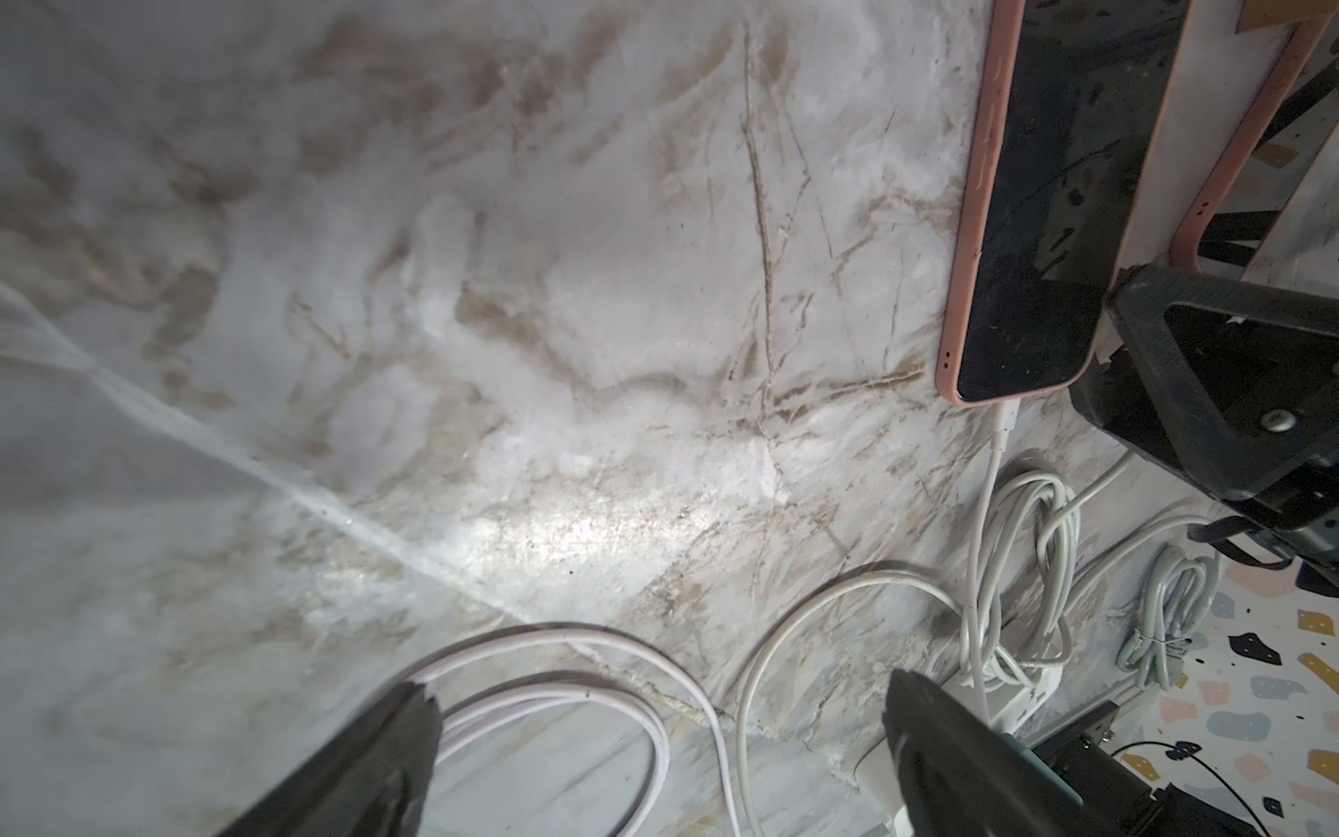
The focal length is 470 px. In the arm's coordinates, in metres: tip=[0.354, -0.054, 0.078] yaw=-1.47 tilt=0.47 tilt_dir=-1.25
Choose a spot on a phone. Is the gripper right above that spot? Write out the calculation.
Phone: at (1081, 62)
Where the gripper would land: (571, 534)
Gap right in the image ≈ 0.184 m
Gap up in the image ≈ 0.135 m
Image right, in the arm's axes = (cos(yaw), sin(yaw)) = (cos(-1.47), sin(-1.47)) = (0.101, -0.995)
Image up, in the arm's axes = (-sin(yaw), cos(yaw)) = (0.995, 0.101)
Move = gap right * image right + gap up * image up = 0.184 * (0.101, -0.995) + 0.135 * (0.995, 0.101) = (0.153, -0.169) m
New position = tip + move = (0.354, -0.054) + (0.153, -0.169) = (0.507, -0.223) m
Length of the move = sqrt(0.153^2 + (-0.169)^2) = 0.228 m
Lined up (within 0.02 m)? 0.228 >= 0.02, so no
